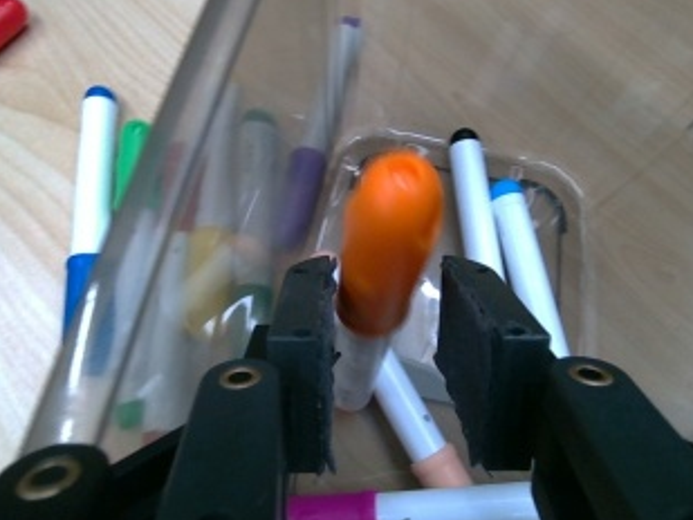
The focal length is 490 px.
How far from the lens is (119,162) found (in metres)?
0.214

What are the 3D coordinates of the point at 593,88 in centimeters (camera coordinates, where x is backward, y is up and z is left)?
(-26.5, 9.4, -13.5)

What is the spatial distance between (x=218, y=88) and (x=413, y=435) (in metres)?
0.140

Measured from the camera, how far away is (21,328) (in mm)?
199

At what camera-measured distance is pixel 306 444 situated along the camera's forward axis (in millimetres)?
77

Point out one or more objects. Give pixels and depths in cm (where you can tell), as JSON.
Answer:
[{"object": "orange-capped marker", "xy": [389, 247]}, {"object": "black-tipped marker", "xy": [472, 205], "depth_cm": 21.4}]

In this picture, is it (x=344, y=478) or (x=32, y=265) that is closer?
(x=344, y=478)

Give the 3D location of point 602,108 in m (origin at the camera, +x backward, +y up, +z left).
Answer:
(-0.261, 0.081, -0.137)

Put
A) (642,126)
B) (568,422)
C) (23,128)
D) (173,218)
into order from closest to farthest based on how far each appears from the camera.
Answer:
(568,422) → (173,218) → (23,128) → (642,126)

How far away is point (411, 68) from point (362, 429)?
0.612 ft

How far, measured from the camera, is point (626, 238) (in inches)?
9.15

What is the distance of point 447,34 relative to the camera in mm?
273

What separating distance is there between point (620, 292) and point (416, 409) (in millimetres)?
114

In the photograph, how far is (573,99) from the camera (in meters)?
0.261

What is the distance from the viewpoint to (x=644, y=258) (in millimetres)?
229

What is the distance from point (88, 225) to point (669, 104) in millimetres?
299

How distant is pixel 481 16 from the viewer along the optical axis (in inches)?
11.02

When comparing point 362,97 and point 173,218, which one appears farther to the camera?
point 362,97
